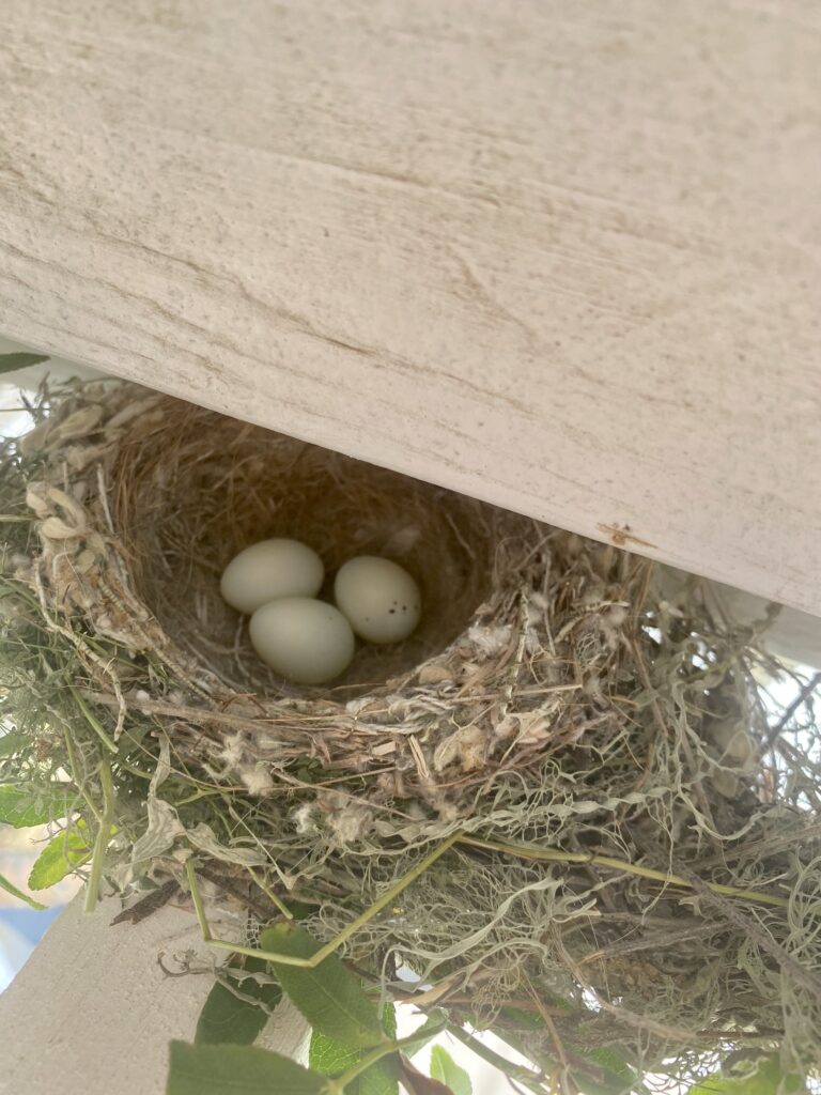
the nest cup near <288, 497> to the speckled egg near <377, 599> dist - 3.2cm
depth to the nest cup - 26.6cm
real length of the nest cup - 7.4cm
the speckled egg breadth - 1.5cm
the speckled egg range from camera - 24.9cm
